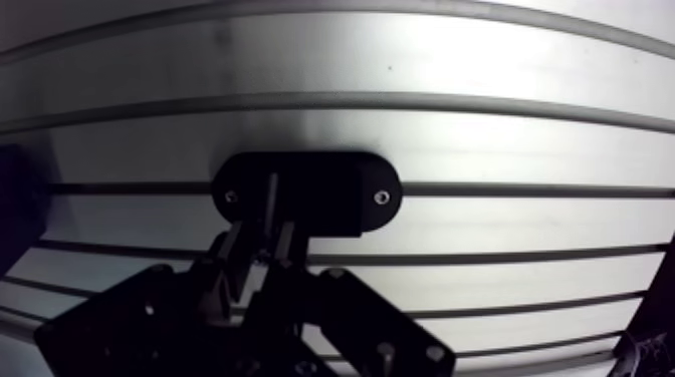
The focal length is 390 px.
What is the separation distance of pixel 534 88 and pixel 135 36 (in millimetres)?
217

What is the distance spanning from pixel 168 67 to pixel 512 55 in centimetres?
18.1

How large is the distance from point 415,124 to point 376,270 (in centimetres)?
9.7

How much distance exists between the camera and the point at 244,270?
15.9 centimetres

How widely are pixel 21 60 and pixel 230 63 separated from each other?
6.03 inches

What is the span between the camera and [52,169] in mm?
215

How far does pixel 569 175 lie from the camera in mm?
203

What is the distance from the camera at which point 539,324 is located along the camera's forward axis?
26.5 centimetres

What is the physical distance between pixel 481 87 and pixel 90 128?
0.227m

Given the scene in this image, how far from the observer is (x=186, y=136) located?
202mm

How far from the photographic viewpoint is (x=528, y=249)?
0.229 m

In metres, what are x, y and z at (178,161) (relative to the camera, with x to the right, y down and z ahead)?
(-0.090, -0.021, 0.209)

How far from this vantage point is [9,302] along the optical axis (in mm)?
293

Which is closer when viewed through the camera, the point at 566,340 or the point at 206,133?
the point at 206,133

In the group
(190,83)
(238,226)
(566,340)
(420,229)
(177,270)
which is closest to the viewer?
(238,226)

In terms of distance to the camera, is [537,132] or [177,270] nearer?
[537,132]

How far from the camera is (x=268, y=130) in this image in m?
0.199

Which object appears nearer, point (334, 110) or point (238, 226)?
point (238, 226)

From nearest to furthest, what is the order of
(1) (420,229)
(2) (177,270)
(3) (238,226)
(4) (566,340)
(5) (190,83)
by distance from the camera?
(3) (238,226)
(5) (190,83)
(1) (420,229)
(2) (177,270)
(4) (566,340)

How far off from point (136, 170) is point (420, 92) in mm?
171

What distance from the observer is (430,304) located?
25.4 centimetres

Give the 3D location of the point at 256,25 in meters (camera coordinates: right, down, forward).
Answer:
(-0.038, -0.085, 0.173)

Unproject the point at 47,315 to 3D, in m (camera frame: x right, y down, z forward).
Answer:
(-0.284, 0.116, 0.292)
